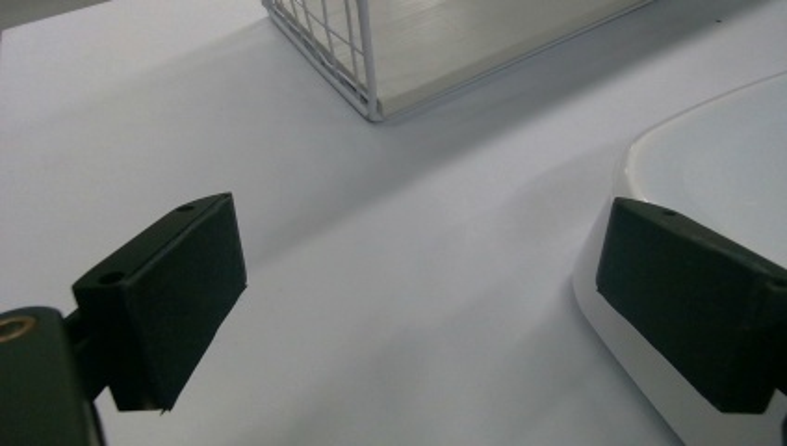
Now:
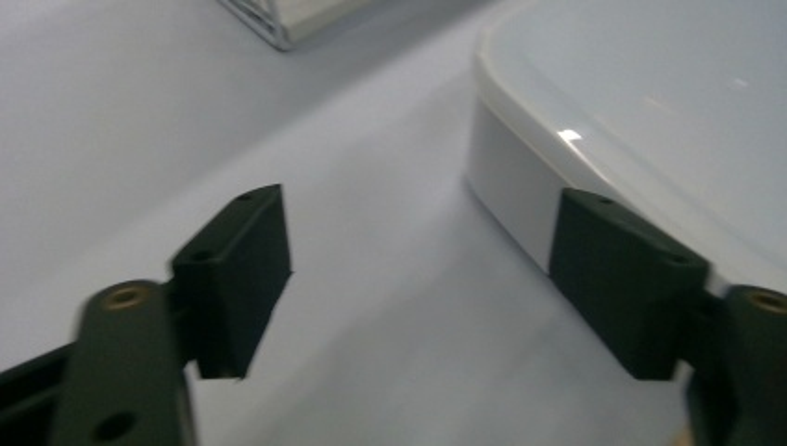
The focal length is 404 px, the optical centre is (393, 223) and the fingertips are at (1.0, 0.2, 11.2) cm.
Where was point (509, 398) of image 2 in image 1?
out of view
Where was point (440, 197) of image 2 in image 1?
[536, 309]
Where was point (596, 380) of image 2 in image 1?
out of view
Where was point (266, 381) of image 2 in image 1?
out of view
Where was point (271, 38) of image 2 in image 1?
[364, 109]
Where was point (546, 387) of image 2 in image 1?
out of view
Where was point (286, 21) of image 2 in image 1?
[382, 95]
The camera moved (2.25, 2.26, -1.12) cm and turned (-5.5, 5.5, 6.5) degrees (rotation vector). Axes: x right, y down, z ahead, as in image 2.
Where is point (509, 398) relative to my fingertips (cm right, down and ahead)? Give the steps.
In image 1: out of view, so can't triangulate
Depth by eye ≈ 12.9 cm
Right of the camera = (x − centre x) × depth ÷ focal length = (509 − 393) × 12.9 ÷ 404 = 3.7 cm
Down from the camera = (y − centre y) × depth ÷ focal length = (398 − 223) × 12.9 ÷ 404 = 5.6 cm
From the fingertips = (right, down, depth) − fingertips = (3.7, 5.6, 12.9) − (1.0, 0.2, 11.2) = (2.7, 5.4, 1.7) cm
If I closed now, would that point be between the fingertips? no
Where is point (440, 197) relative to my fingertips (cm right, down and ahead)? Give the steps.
In image 1: (536, 309)
Lens distortion: small
Without the rotation = (536, 309) rotated by (5.5, -5.5, -6.5) degrees = (498, 254)
Parallax in x = 498 − 440 = 58 px
Pixels from centre = 498 − 393 = 105 px
Depth = (focal length × move right − pixels from centre × move ahead) ÷ parallax = (404 × 2.25 − 105 × (-1.12)) ÷ 58 = (909 − (-117.6)) ÷ 58 = 1026.6 ÷ 58 = 17.7 cm
Right of the camera = (x − centre x) × depth ÷ focal length = (440 − 393) × 17.7 ÷ 404 = 2.1 cm
Down from the camera = (y − centre y) × depth ÷ focal length = (197 − 223) × 17.7 ÷ 404 = -1.1 cm
From the fingertips = (right, down, depth) − fingertips = (2.1, -1.1, 17.7) − (1.0, 0.2, 11.2) = (1.1, -1.3, 6.5) cm
If I closed now, would that point be between the fingertips? no
